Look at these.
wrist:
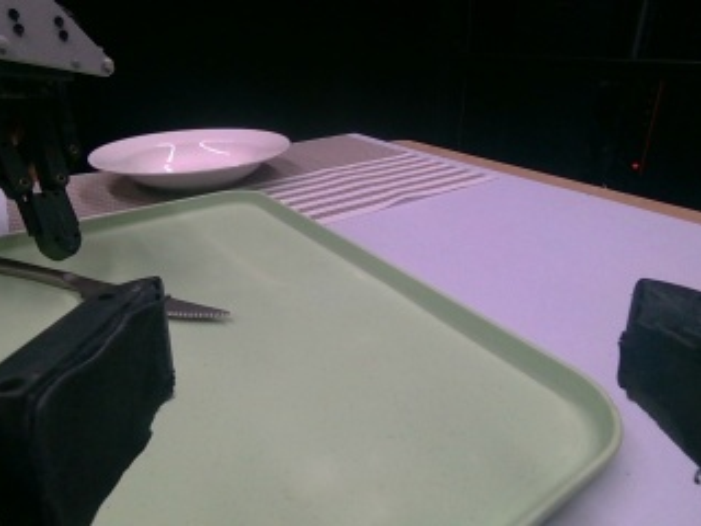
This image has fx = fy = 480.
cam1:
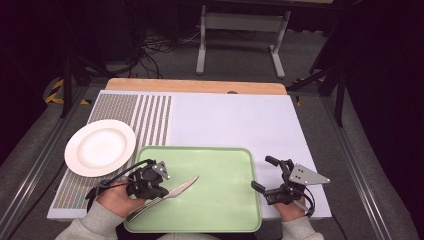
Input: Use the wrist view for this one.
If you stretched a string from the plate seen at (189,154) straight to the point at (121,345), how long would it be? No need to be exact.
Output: ~56cm
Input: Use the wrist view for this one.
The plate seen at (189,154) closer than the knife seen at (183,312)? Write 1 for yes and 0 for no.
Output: 0
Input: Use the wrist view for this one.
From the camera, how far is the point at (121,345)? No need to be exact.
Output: ~7cm
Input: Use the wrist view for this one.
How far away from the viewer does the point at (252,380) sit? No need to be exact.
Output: ~23cm
